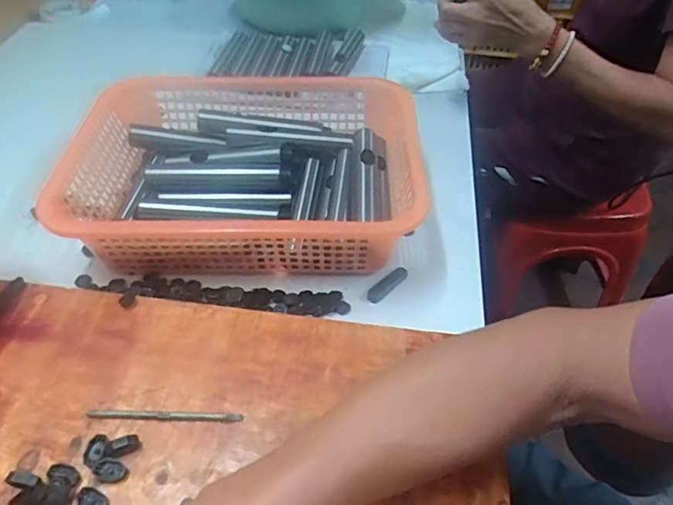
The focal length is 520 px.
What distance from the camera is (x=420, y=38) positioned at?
2.840ft

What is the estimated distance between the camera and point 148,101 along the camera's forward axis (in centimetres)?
59.2

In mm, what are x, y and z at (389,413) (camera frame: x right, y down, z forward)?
(31, 92, 298)

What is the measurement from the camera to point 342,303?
482mm

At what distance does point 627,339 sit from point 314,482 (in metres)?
0.19

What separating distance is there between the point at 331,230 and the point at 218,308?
0.423 feet

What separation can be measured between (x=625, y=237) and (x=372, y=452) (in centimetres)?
85.2

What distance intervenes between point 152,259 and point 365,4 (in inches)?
25.76

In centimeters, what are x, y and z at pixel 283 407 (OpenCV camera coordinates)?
(-4.1, 11.9, 40.2)

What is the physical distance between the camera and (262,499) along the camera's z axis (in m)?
0.27

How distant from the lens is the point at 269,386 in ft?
1.35

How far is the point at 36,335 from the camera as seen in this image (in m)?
0.45

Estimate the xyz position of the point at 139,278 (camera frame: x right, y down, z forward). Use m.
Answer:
(-0.191, 0.025, 0.502)

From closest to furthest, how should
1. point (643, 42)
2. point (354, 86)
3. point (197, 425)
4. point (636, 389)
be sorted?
1. point (636, 389)
2. point (197, 425)
3. point (354, 86)
4. point (643, 42)

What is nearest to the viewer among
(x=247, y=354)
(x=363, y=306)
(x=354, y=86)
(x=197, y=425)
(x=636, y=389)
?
(x=636, y=389)

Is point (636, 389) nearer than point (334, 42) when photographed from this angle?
Yes

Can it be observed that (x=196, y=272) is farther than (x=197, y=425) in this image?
Yes

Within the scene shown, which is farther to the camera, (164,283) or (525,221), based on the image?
(525,221)

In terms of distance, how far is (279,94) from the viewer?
0.60 meters

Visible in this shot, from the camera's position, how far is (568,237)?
0.97 m

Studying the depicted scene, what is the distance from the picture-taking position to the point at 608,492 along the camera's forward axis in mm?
524

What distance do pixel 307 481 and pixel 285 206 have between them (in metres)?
0.32

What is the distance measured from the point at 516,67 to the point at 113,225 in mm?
745
